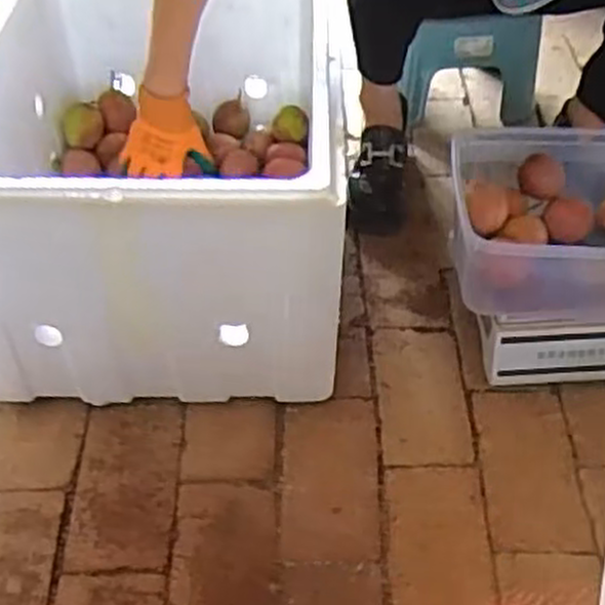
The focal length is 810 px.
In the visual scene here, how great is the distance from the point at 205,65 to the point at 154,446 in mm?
629

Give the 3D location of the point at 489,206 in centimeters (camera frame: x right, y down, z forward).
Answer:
(22.6, -11.3, 99.3)

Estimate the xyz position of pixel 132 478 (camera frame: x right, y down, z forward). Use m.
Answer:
(-0.199, 0.207, 0.935)

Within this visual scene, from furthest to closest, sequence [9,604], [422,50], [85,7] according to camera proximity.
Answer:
[422,50] > [85,7] > [9,604]

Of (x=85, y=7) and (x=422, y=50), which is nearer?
(x=85, y=7)

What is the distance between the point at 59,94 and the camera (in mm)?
1239

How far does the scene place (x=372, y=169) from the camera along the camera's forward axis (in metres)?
1.265

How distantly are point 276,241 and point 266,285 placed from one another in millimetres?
60

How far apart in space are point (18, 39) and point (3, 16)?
31 mm

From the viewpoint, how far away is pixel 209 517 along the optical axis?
0.904m

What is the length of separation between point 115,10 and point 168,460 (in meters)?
0.692

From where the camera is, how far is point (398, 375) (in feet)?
3.479

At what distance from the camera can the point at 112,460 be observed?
0.951 meters

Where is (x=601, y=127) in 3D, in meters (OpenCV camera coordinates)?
(0.456, -0.262, 1.265)

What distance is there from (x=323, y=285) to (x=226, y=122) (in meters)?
0.500

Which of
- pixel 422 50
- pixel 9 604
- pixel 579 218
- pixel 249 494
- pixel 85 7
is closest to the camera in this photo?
pixel 9 604

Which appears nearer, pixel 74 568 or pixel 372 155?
pixel 74 568

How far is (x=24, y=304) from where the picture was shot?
2.986ft

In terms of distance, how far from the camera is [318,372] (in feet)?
3.140

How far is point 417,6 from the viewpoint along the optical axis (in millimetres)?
1136

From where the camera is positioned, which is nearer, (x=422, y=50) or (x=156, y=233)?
(x=156, y=233)

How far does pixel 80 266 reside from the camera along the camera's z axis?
0.887 meters

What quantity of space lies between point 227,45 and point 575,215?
58.2 centimetres
